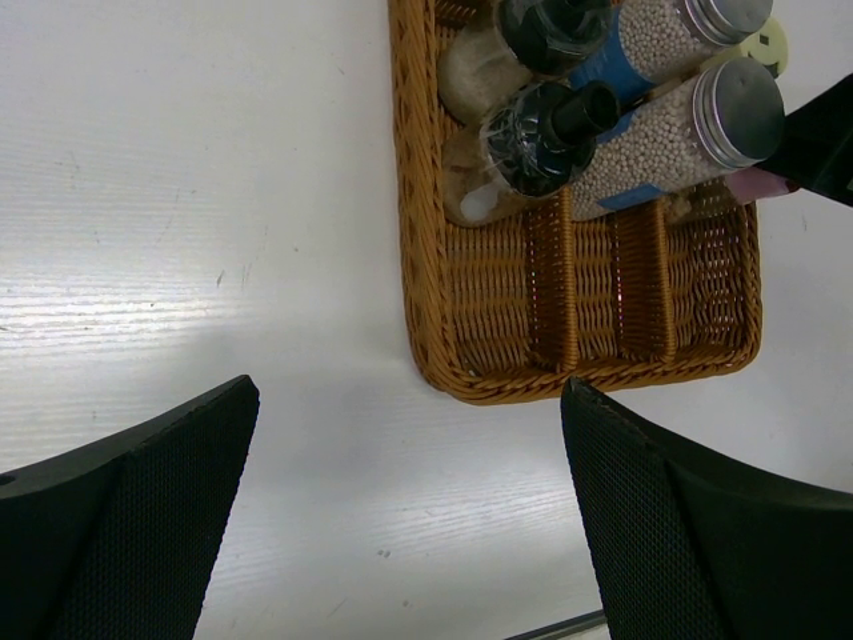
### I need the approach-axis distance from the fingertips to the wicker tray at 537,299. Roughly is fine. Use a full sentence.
Depth-wise, along the approach, the wicker tray at 537,299 lies in front of the fingers by 18cm.

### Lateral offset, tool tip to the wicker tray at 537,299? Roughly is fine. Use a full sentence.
The left/right displacement of the wicker tray at 537,299 relative to the tool tip is 9cm to the right.

